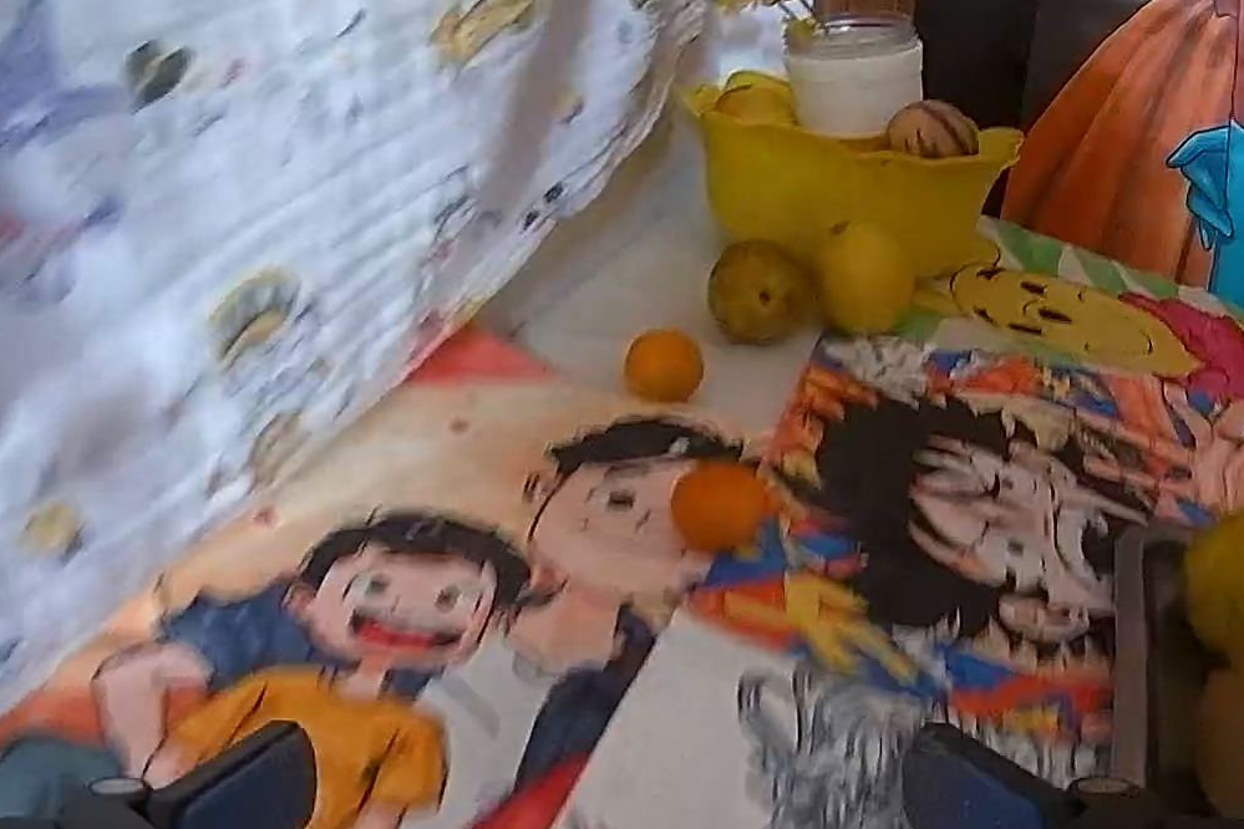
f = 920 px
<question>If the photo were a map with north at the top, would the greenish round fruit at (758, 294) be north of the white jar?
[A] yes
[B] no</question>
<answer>B</answer>
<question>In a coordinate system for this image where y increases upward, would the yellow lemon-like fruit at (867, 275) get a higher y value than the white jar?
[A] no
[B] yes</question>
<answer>A</answer>
